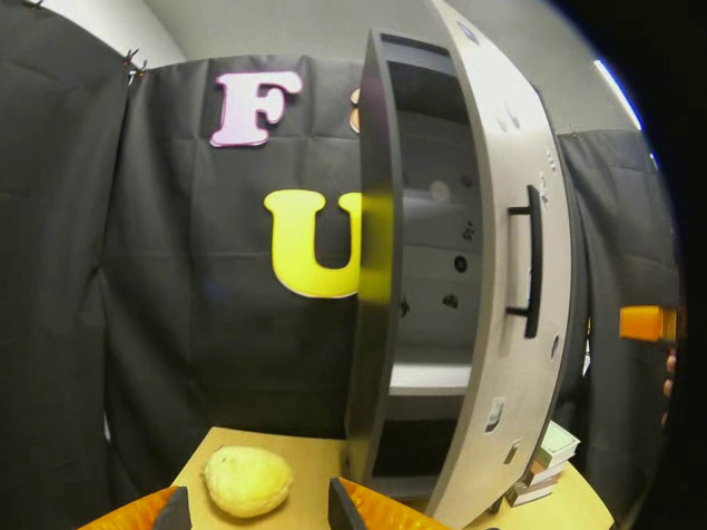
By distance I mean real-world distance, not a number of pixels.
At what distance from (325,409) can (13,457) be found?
2.963 ft

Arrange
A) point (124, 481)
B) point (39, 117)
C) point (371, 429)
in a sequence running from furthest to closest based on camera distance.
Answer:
point (124, 481) → point (39, 117) → point (371, 429)

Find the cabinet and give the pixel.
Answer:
(377, 245)

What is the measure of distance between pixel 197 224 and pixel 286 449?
2.478ft

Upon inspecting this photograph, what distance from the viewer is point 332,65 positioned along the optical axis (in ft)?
3.298

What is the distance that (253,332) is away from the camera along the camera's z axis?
3.040 ft

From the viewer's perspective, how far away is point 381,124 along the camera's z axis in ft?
1.827

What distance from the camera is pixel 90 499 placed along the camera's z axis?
2.147ft

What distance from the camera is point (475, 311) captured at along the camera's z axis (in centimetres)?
82.0

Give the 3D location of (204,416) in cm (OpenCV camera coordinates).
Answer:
(-43.8, 52.3, 90.9)

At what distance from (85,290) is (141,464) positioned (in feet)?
2.388

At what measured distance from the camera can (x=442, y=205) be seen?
0.819 m

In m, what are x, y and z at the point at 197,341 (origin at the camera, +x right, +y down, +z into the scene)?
(-0.435, 0.240, 0.901)

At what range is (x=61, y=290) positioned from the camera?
718mm

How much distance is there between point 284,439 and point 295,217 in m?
0.713

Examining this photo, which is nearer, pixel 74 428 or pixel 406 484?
pixel 406 484

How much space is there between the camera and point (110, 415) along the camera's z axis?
0.853 meters

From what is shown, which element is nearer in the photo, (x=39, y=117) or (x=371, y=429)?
(x=371, y=429)
